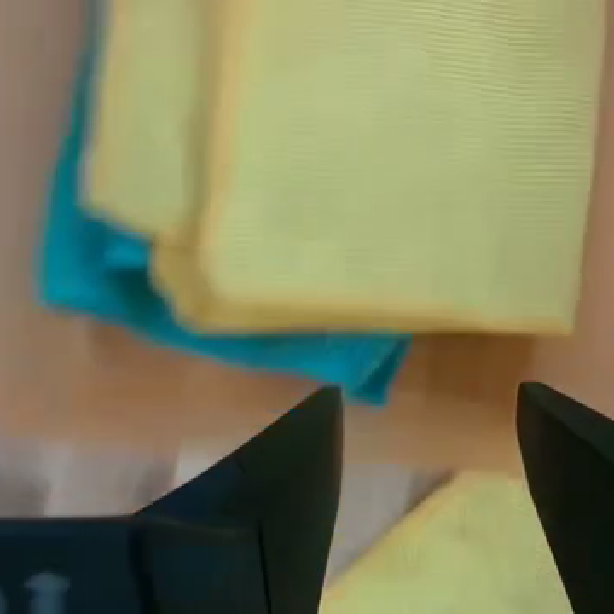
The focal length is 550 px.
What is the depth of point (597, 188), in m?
0.22
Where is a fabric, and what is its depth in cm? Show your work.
Pixel: (393, 219)
Edge pixels: (208, 162), (590, 166)
Size in the image = sqrt((590 - 208)^2 + (166 - 162)^2) = 382 px
Physical size ≈ 12.3 cm
Distance from the camera = focal length * physical size / size in the image = 550 * 12.3 / 382 = 17.7 cm
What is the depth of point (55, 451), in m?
0.20
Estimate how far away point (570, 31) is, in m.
0.19
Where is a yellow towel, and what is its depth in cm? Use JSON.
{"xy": [461, 561], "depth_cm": 21.5}
